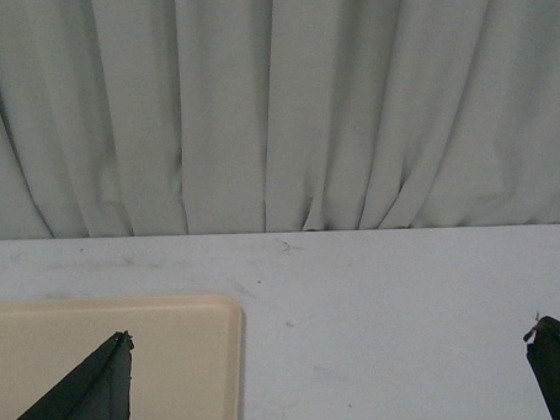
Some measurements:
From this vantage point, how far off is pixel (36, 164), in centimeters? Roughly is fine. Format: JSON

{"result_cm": 56}

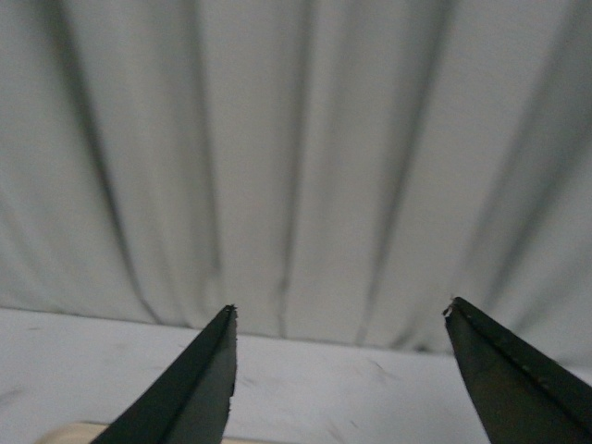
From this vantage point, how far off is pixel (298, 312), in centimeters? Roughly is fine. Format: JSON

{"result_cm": 42}

